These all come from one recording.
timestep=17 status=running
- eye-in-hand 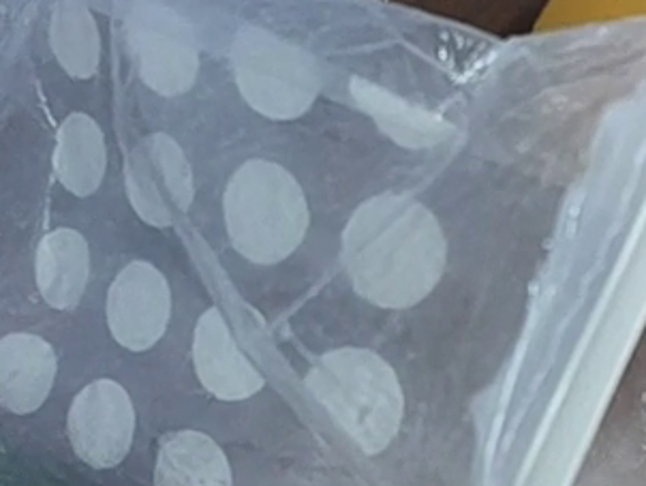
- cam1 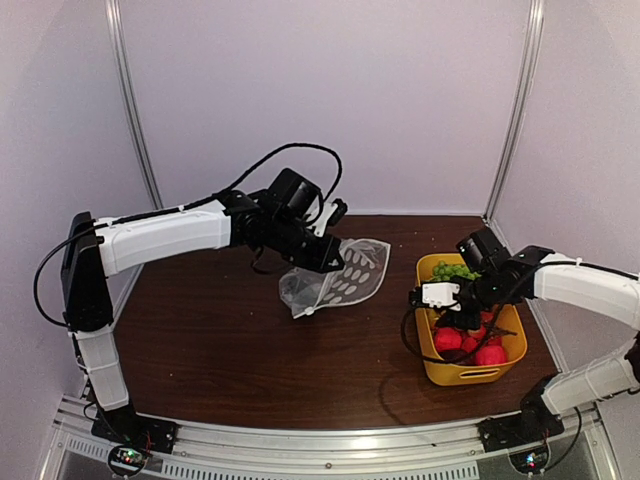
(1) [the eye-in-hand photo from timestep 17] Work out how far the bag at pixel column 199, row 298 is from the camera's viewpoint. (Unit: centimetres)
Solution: 26.6 centimeters
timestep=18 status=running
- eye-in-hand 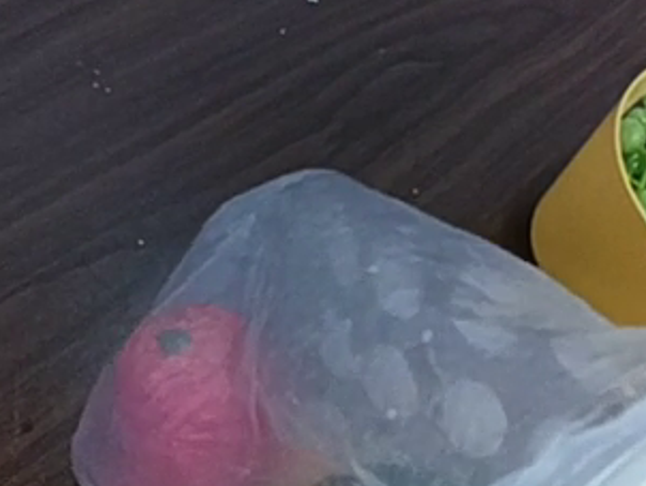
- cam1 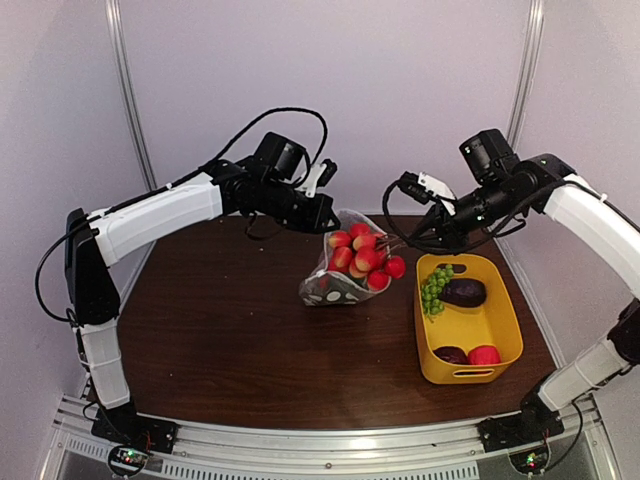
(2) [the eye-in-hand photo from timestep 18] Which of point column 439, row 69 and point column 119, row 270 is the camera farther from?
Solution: point column 439, row 69
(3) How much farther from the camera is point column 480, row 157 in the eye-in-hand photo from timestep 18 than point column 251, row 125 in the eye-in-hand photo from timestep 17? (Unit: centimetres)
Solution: 13.9 centimeters
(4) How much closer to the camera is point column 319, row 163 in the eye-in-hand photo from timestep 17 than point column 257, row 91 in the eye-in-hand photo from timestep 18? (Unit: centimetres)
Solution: 13.3 centimeters
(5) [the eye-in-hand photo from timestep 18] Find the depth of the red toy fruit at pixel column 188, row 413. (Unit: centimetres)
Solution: 25.0 centimeters
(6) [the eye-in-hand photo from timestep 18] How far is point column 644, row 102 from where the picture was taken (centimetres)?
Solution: 35.0 centimeters
